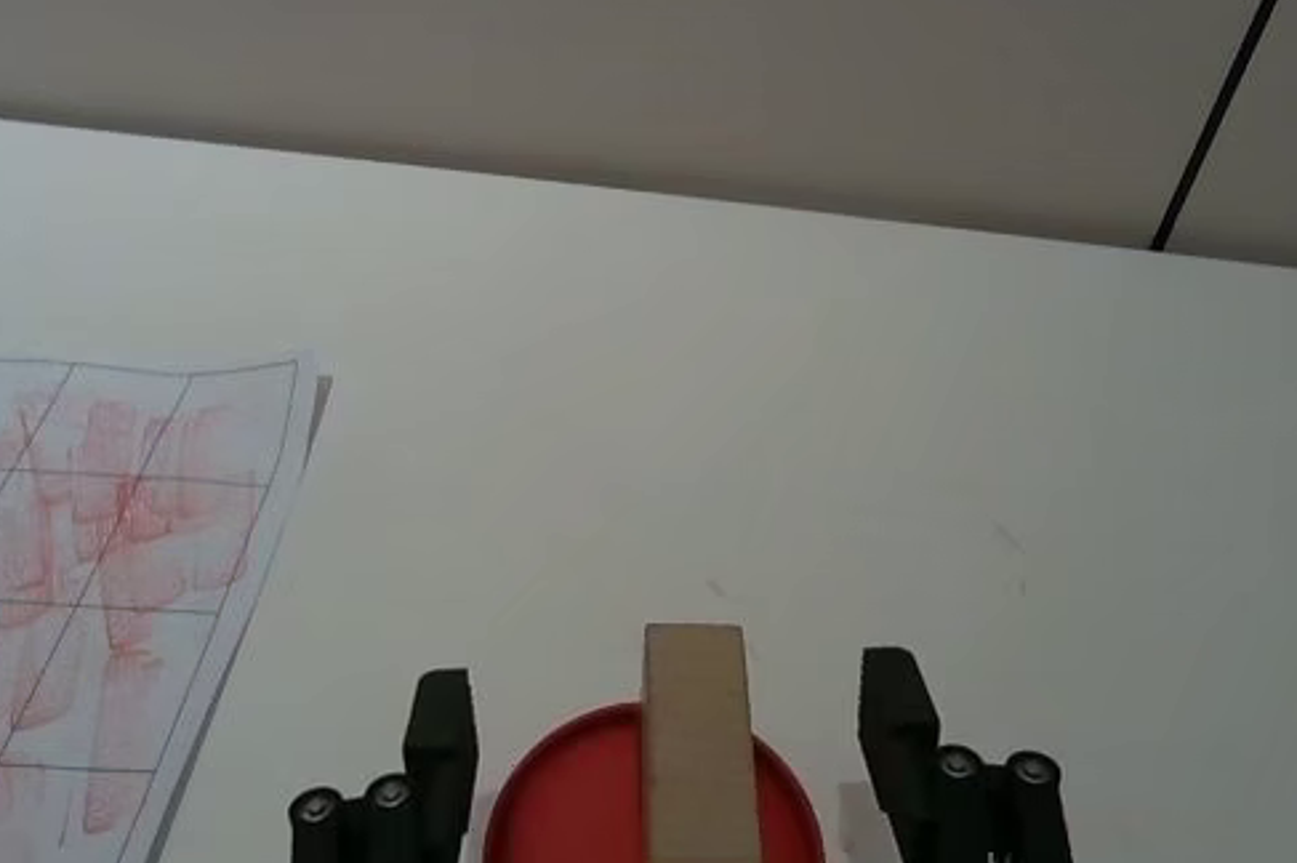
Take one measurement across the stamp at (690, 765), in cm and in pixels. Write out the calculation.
Physical size ≈ 1.6 cm
Opposite edges: (642, 768), (751, 763)
Apparent size = √((751 − 642)² + (768 − 763)²) = 109 px
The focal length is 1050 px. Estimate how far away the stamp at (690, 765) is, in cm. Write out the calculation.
Depth = focal length × physical size / apparent size = 1050 × 1.6 / 109 = 15.4 cm
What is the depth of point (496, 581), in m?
0.243
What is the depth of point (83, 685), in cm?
21.9
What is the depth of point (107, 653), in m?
0.224
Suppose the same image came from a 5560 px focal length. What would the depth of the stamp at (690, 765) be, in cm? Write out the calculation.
Depth = focal length × physical size / apparent size = 5560 × 1.6 / 109 = 81.6 cm
